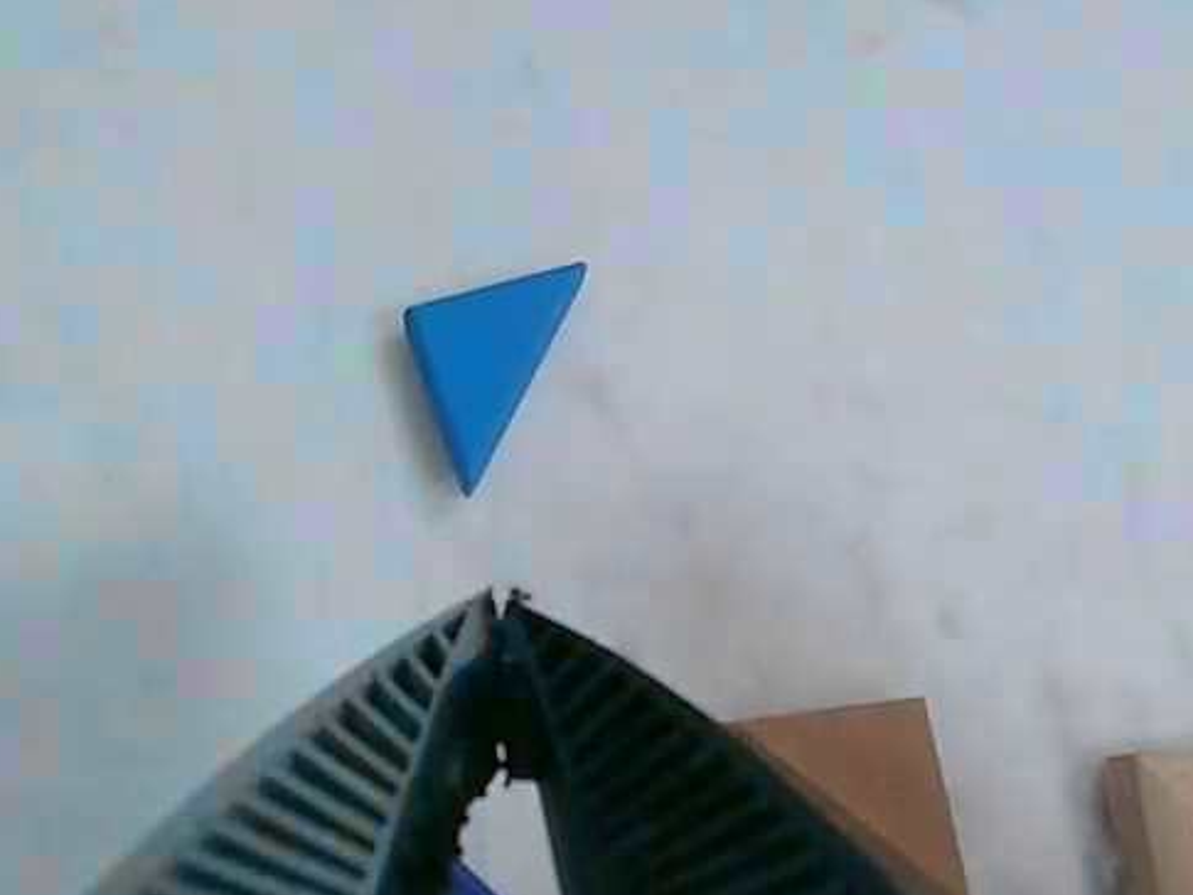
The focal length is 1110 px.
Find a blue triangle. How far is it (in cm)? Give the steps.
Pixel: (485, 362)
Endpoints: (406, 317), (528, 381)
Size in pixels = sqrt((528 - 406)**2 + (381 - 317)**2) = 138 px
Physical size ~ 2.3 cm
Depth = focal length * physical size / size in pixels = 1110 * 2.3 / 138 = 18.5 cm
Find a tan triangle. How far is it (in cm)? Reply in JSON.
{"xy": [854, 795], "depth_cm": 17.0}
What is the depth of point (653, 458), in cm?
19.0
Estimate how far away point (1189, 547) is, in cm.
20.1
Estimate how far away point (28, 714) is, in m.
0.162
